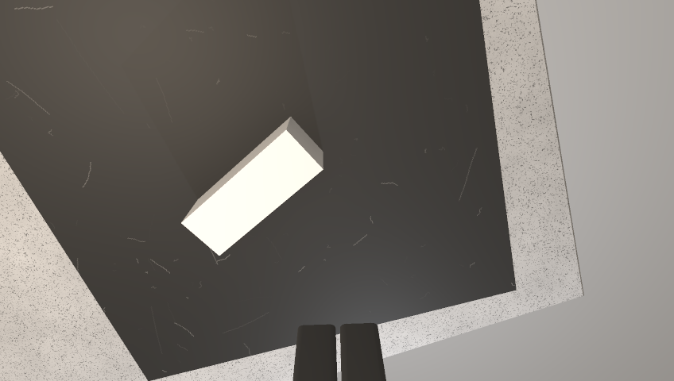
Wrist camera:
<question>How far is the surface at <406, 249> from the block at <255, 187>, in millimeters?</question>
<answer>149 mm.</answer>
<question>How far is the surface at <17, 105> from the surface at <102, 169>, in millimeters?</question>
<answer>71 mm.</answer>
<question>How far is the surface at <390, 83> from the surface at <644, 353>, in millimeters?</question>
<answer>1813 mm.</answer>
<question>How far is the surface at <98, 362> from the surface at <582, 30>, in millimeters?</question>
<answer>1265 mm.</answer>
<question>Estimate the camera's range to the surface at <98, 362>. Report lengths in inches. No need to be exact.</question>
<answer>15 in.</answer>
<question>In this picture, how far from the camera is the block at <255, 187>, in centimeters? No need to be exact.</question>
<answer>28 cm.</answer>
